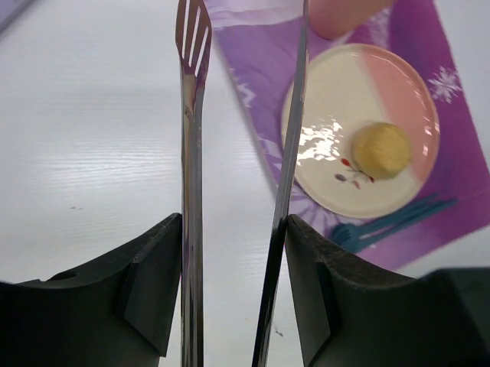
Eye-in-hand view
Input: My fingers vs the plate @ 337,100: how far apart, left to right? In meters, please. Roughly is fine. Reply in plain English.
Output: My estimate is 0.11 meters right.
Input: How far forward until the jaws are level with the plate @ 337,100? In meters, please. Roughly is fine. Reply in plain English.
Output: Looks like 0.22 meters.
